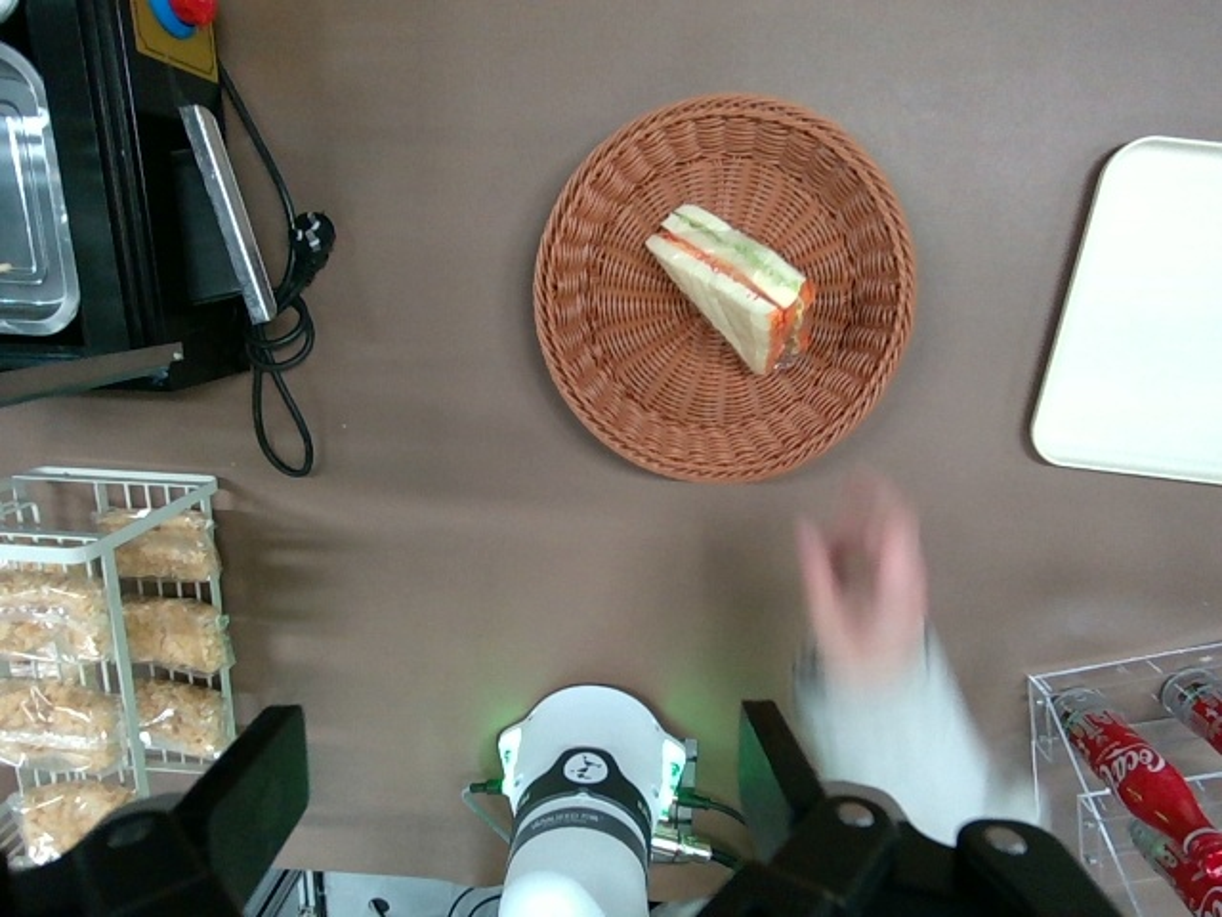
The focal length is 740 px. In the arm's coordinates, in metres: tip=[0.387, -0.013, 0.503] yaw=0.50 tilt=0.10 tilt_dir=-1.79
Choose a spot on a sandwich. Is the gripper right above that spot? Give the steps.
Sandwich: pixel (736, 289)
Where the gripper would land: (636, 391)
Offset right in the picture ≈ 0.073 m
Offset up in the picture ≈ 0.086 m
Picture right, in the arm's axes = (cos(yaw), sin(yaw)) = (cos(0.50), sin(0.50)) = (0.878, 0.479)
Picture up, in the arm's axes = (-sin(yaw), cos(yaw)) = (-0.479, 0.878)
Move = offset right * picture right + offset up * picture up = 0.073 * (0.878, 0.479) + 0.086 * (-0.479, 0.878) = (0.023, 0.110) m
Goal = tip + move = (0.387, -0.013) + (0.023, 0.110) = (0.410, 0.097) m
Length of the move = sqrt(0.023^2 + 0.110^2) = 0.112 m
Lined up (within 0.02 m)? 0.112 >= 0.02, so no
